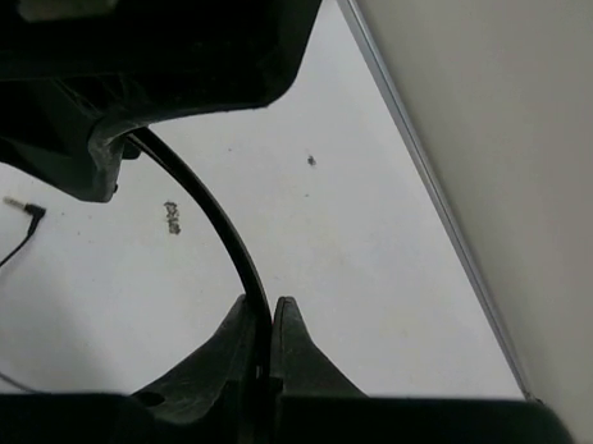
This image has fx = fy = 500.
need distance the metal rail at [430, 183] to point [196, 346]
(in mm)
~370 mm

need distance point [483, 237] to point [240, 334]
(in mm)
~620 mm

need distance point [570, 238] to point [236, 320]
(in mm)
~571 mm

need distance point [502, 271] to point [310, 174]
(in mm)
~325 mm

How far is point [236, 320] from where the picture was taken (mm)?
~118 mm

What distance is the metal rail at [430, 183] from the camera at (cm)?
~64.2 cm

